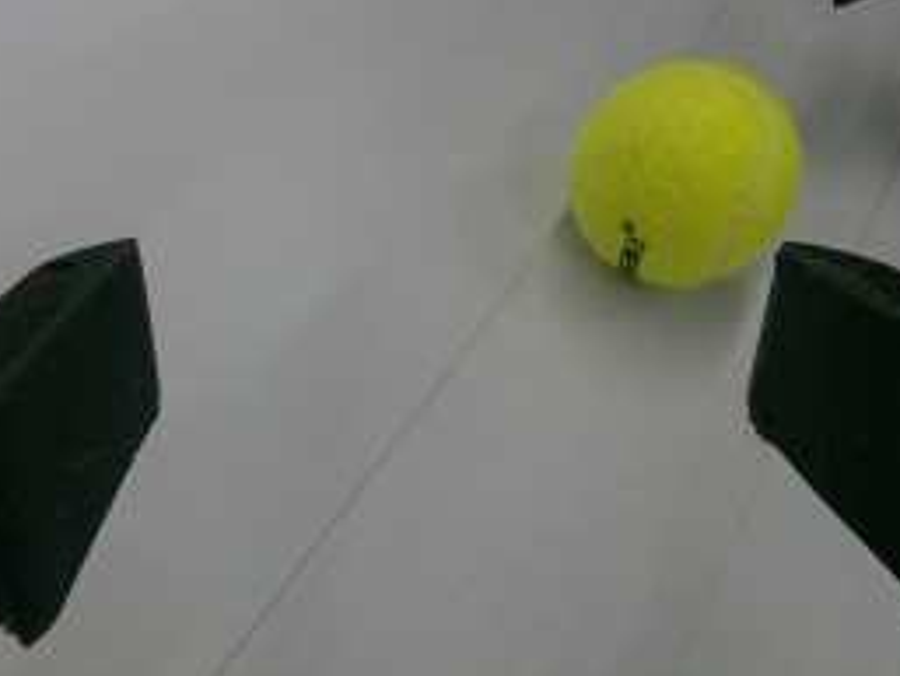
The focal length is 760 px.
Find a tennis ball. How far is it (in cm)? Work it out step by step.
Pixel: (688, 159)
Edge pixels: (572, 173), (800, 173)
Span in pixels = 800 − 572 = 228 px
Real span ≈ 6.2 cm
Depth = focal length × real span ÷ span in pixels = 760 × 6.2 ÷ 228 = 20.7 cm
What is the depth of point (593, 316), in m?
0.24
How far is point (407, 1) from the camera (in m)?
0.30
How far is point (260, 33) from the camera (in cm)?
28.1
